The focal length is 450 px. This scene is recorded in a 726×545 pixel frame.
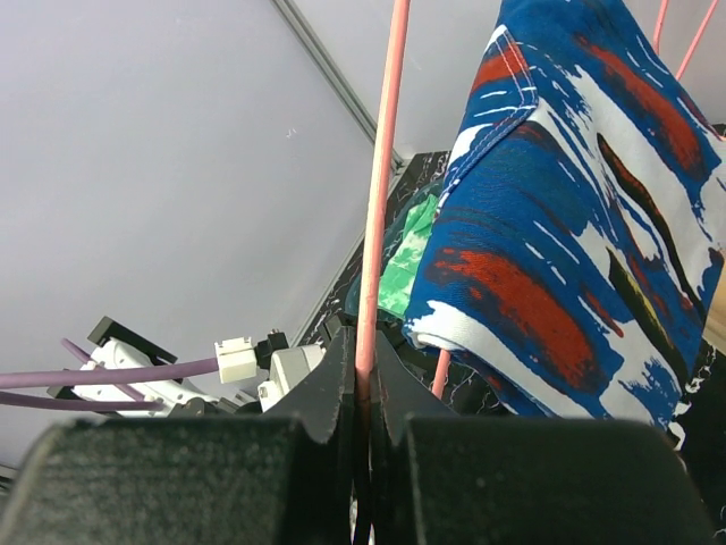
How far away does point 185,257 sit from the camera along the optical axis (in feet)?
2.954

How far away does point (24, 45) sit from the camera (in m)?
0.692

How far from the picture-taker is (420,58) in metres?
0.919

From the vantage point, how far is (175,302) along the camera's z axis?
89.8 centimetres

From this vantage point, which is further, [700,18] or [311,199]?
[311,199]

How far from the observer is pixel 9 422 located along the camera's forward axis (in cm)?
77.9

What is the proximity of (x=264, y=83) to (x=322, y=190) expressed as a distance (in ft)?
0.903

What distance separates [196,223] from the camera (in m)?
0.906

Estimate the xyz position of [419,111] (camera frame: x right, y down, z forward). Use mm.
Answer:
(123, -395, 1058)

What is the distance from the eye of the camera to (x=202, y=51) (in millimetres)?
868

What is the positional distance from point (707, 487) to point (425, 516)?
1.999 ft

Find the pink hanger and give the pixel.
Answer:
(382,170)

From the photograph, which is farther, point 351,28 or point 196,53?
point 351,28

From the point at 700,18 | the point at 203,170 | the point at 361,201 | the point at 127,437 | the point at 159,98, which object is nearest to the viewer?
the point at 127,437

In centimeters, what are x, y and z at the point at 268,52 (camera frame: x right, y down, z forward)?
(-21.6, -48.8, 96.0)

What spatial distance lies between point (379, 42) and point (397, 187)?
1.140 ft

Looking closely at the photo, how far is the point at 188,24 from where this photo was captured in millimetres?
844

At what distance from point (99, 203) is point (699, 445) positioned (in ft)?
3.141
